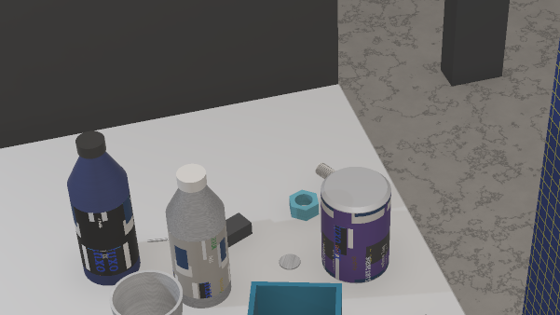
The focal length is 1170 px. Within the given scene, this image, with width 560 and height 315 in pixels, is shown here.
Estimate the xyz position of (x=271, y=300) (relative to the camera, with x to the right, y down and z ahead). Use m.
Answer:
(-0.009, 0.146, 1.193)

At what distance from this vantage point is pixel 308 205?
4.419 ft

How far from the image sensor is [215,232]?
119.2cm

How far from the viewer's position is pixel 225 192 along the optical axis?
1.396m

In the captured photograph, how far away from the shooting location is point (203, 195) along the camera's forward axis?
1176 millimetres

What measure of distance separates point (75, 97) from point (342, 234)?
18.24 inches

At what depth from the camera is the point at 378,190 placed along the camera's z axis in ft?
4.004

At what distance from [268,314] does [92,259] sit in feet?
0.672

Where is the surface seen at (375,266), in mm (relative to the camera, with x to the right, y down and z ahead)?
(103, 116, 1256)

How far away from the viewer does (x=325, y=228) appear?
4.070 ft

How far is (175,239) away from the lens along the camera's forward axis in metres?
1.197

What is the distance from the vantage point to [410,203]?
273.4cm

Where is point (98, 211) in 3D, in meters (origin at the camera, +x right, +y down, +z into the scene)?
(-0.189, 0.056, 1.212)

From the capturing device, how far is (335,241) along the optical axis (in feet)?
4.055

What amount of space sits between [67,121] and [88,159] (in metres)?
0.349
